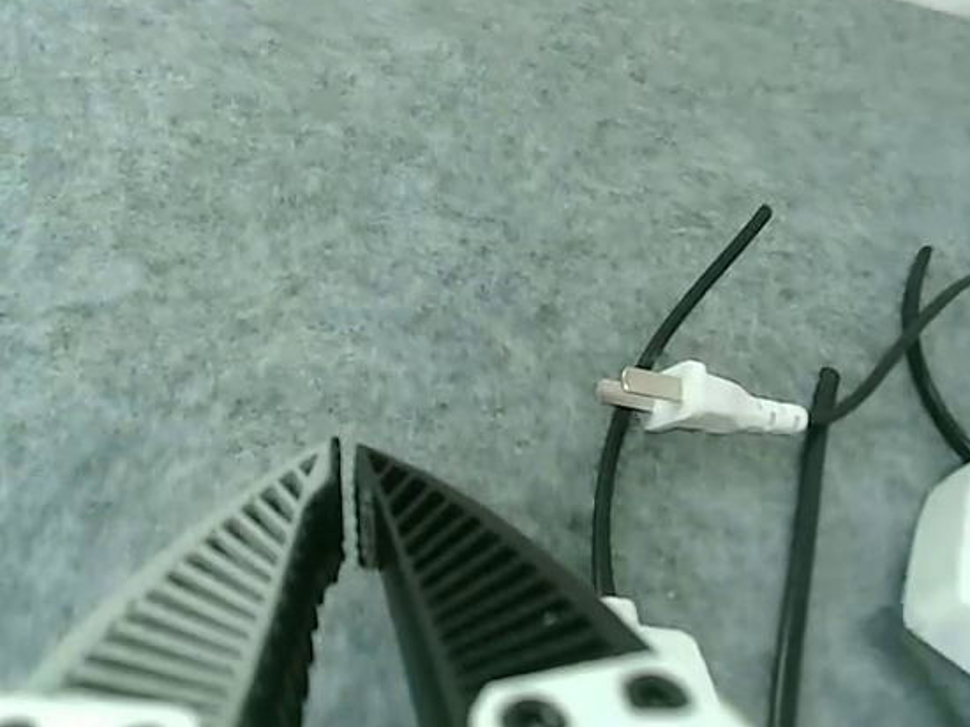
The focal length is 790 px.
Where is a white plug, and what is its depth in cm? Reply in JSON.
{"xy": [679, 399], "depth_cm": 19.9}
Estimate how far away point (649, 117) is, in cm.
29.0
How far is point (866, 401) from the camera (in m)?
0.231
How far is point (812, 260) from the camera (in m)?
0.261
